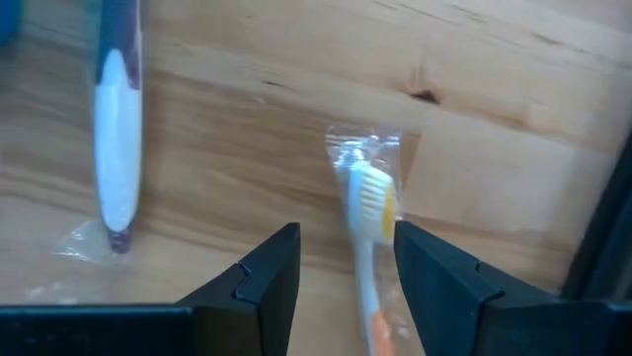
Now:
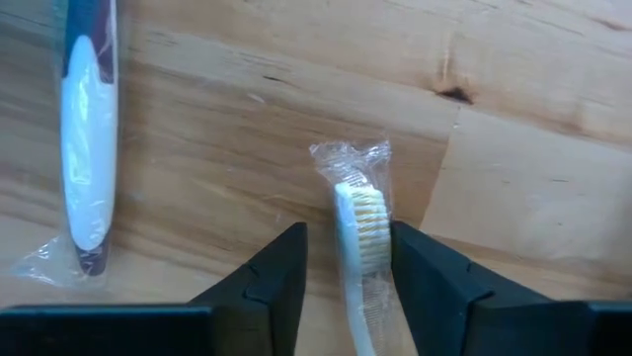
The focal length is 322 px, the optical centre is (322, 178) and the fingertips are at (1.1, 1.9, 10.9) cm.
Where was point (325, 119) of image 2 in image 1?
[318, 117]
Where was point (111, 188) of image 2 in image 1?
[137, 179]
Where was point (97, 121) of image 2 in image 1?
[125, 122]
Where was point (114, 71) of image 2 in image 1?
[139, 79]
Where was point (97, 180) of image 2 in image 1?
[125, 172]
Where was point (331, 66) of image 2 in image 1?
[321, 73]
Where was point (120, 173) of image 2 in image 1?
[145, 166]
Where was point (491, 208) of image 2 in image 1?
[455, 190]
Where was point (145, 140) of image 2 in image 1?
[163, 137]
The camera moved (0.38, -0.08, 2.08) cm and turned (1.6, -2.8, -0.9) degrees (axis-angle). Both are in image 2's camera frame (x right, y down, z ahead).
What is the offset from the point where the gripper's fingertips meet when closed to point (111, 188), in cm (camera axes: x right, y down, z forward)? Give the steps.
In image 1: (137, 179)
Lens distortion: small
Corrected for the turn = (137, 179) rotated by (-1.6, 2.8, 0.9) degrees = (157, 185)
Shift in x = 157 - 111 = 46 px
Pixels from centre = 157 - 322 = -165 px
Depth = (focal length * move right - pixels from centre * move ahead) / shift = (322 * 0.38 - (-165) * 2.08) / 46 = (122.36 - (-343.2)) / 46 = 465.56 / 46 = 10.1 cm
Right of the camera = (x - centre x) * depth / focal length = (111 - 322) * 10.1 / 322 = -6.6 cm
Down from the camera = (y - centre y) * depth / focal length = (188 - 178) * 10.1 / 322 = 0.3 cm
Offset = (right, down, depth) - fingertips = (-6.6, 0.3, 10.1) - (1.1, 1.9, 10.9) = (-7.7, -1.6, -0.8) cm
Would the fingertips close on that exact spot? no
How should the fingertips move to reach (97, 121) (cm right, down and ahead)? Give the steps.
In image 1: (125, 122)
Lens distortion: small
Corrected for the turn = (125, 122) rotated by (-1.6, 2.8, 0.9) degrees = (148, 130)
Shift in x = 148 - 97 = 51 px
Pixels from centre = 148 - 322 = -174 px
Depth = (focal length * move right - pixels from centre * move ahead) / shift = (322 * 0.38 - (-174) * 2.08) / 51 = (122.36 - (-361.92)) / 51 = 484.28 / 51 = 9.5 cm
Right of the camera = (x - centre x) * depth / focal length = (97 - 322) * 9.5 / 322 = -6.6 cm
Down from the camera = (y - centre y) * depth / focal length = (121 - 178) * 9.5 / 322 = -1.7 cm
Offset = (right, down, depth) - fingertips = (-6.6, -1.7, 9.5) - (1.1, 1.9, 10.9) = (-7.7, -3.6, -1.4) cm
Would the fingertips close on that exact spot? no
